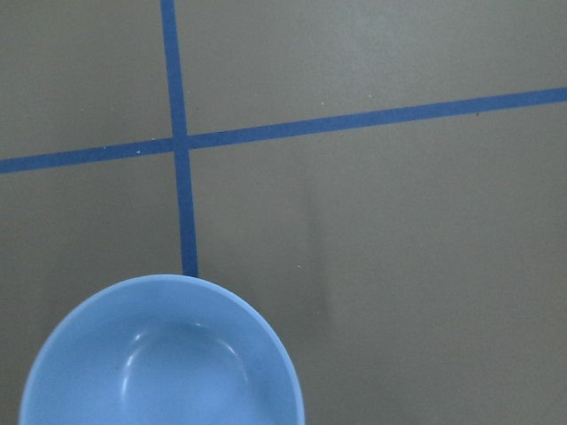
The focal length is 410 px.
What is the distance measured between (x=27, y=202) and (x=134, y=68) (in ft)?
0.418

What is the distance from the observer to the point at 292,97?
311 mm

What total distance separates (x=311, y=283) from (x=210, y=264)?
7.3cm

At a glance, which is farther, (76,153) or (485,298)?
(76,153)

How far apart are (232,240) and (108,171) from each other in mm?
106

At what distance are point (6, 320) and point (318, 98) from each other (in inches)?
10.80

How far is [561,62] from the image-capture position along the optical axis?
12.10 inches

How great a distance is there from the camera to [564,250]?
0.286 m

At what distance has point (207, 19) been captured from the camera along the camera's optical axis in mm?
321

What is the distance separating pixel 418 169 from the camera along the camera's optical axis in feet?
0.980

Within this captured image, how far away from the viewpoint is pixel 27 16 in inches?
12.76

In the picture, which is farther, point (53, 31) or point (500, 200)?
point (53, 31)

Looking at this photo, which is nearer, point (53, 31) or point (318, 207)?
point (318, 207)

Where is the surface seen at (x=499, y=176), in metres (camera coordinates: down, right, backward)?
(-0.027, 0.155, -0.296)

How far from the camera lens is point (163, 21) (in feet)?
1.055

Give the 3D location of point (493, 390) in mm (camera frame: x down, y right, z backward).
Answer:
(118, 140, -274)

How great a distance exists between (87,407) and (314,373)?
14.0 cm

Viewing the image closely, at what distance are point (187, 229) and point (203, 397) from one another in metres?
0.112

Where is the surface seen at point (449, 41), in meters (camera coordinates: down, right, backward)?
(-0.132, 0.127, -0.313)

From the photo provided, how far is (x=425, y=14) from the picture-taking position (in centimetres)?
31.8

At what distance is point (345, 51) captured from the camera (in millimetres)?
315
